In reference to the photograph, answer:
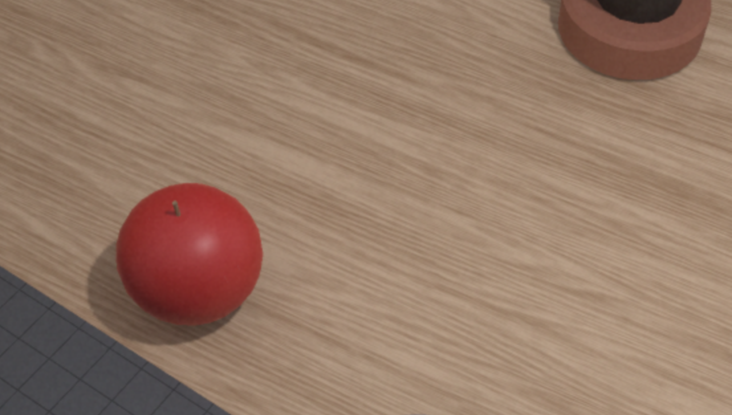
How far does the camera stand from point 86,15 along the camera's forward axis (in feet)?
2.50

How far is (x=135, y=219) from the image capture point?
0.57m

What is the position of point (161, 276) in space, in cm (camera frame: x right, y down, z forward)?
(-10.6, 3.6, 55.3)

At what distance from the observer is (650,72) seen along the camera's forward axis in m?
0.70

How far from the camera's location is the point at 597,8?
70.2cm

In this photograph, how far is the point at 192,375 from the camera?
58.5 centimetres

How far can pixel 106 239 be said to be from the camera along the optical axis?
25.35 inches

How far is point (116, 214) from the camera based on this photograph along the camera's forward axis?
2.150 feet

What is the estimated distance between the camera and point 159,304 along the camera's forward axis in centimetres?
56.2

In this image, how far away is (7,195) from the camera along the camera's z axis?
66.7 cm
